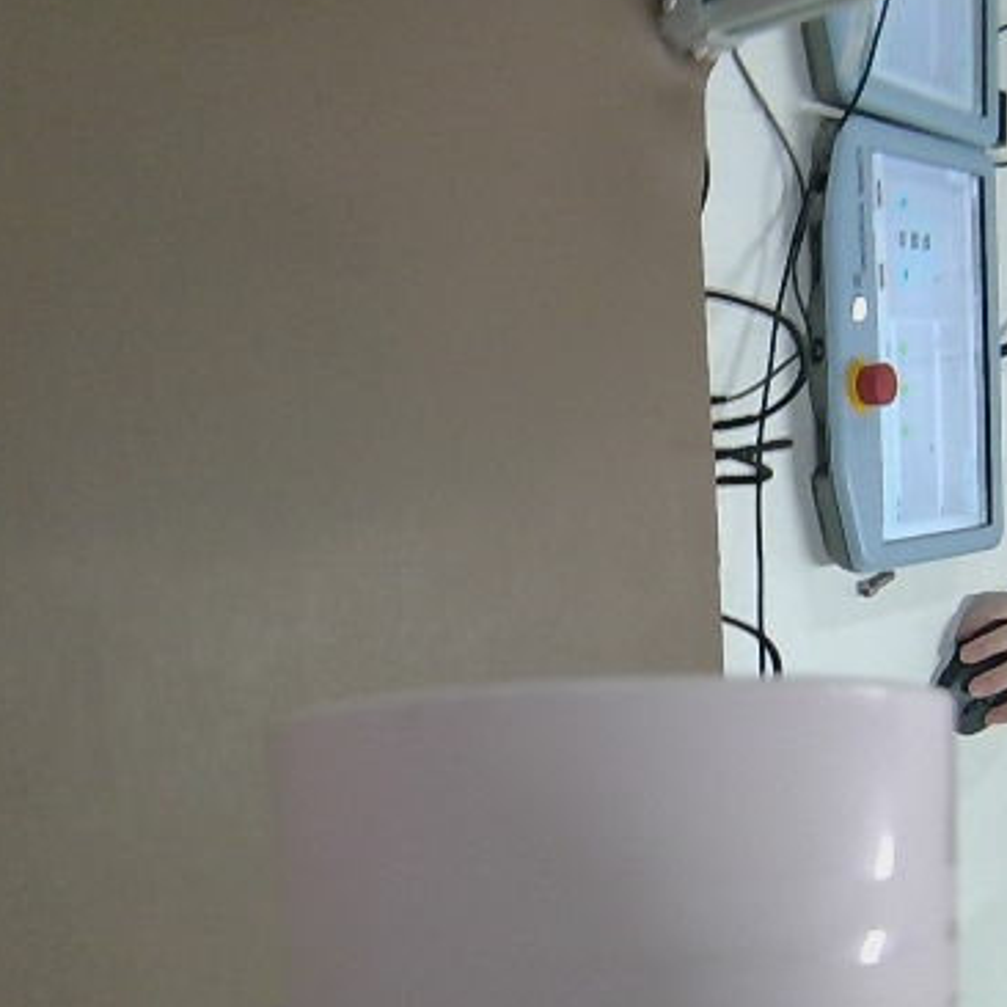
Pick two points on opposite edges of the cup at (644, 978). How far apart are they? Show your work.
Actual size ≈ 5.8 cm
Edges: (289, 982), (952, 976)
Apparent size = sqrt((952 - 289)^2 + (982 - 976)^2) = 663 px
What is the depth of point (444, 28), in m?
0.474
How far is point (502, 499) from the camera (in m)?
0.507
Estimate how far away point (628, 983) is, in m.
0.095
